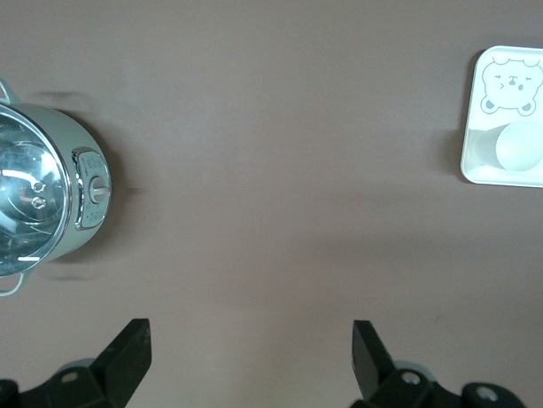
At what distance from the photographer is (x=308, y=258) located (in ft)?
1.999

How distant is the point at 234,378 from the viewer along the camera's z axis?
642mm

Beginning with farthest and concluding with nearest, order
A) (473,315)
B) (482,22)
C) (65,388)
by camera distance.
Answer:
(473,315), (482,22), (65,388)

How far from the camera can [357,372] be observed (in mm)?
138

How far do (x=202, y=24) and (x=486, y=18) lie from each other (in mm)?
460

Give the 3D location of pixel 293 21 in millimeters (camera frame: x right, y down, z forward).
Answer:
(36, -293, 554)

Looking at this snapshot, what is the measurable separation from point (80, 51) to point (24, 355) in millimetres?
558

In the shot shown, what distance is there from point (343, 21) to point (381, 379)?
0.571m

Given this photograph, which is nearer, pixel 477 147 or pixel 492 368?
pixel 477 147

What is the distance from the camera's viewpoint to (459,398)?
0.099 m

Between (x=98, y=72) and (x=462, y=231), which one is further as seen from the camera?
(x=462, y=231)

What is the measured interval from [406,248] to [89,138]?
1.839 ft

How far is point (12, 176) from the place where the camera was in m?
0.534

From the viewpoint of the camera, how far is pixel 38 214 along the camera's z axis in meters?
0.543

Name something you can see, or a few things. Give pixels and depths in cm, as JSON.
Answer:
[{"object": "cup", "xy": [521, 147], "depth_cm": 49.2}, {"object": "tray", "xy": [469, 116], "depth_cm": 57.1}]

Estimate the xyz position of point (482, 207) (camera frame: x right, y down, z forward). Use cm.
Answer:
(37.0, 0.7, 59.7)

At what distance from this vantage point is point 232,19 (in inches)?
21.77

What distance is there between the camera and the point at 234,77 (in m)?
0.566
